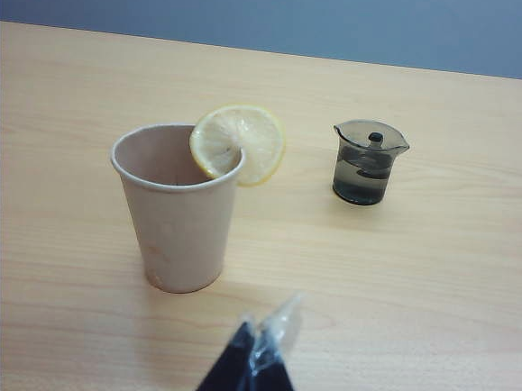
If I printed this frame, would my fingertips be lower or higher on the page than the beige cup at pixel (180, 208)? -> lower
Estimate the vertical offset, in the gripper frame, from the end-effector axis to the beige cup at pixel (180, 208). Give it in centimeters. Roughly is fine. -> 4 centimeters down
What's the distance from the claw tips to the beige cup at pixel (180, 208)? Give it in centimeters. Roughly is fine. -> about 14 centimeters
